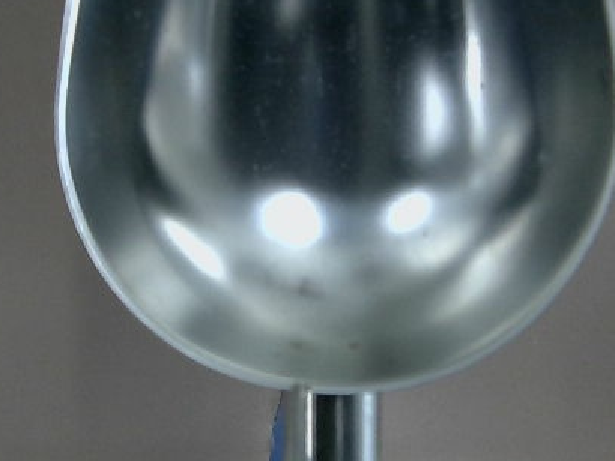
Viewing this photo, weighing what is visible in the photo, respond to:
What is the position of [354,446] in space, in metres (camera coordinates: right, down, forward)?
(0.007, 0.034, 0.111)

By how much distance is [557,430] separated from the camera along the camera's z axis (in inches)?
14.87

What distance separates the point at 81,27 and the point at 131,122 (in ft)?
0.070

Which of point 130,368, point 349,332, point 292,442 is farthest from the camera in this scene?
point 130,368

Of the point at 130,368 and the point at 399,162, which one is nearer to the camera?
the point at 399,162

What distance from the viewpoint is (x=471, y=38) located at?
0.471ft

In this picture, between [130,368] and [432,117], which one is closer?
[432,117]

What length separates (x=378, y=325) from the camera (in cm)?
13.8

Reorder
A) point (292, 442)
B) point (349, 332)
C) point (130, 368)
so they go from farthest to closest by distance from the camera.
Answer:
point (130, 368)
point (349, 332)
point (292, 442)

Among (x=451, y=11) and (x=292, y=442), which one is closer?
(x=292, y=442)

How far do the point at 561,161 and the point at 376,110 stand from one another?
38 mm

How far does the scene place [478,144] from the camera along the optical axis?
0.479 ft

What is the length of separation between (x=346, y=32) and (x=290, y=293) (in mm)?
56

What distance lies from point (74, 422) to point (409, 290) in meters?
0.266

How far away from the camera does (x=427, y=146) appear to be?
147mm

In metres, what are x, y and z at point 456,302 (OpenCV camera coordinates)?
(0.030, 0.014, 0.141)

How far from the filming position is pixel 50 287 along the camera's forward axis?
32.7cm

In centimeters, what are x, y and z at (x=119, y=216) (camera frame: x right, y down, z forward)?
(-3.8, -0.3, 13.8)

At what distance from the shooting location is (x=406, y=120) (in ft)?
0.480

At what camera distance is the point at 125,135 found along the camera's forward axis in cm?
14.3

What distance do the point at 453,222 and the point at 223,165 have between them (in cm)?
5.0

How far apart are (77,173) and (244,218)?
0.036m

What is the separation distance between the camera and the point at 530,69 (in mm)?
144
